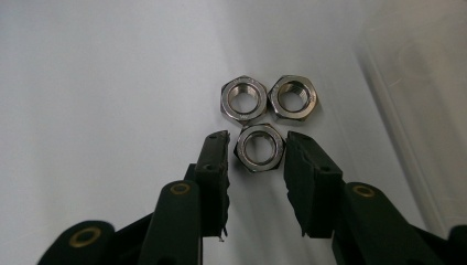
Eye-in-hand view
> Find the distance between the small metal nut seen at 261,129 and the camera. Report lengths in inches.
4.4
> Tell me the width of the small metal nut seen at 261,129 in the real world. Report lengths in inches.
0.8
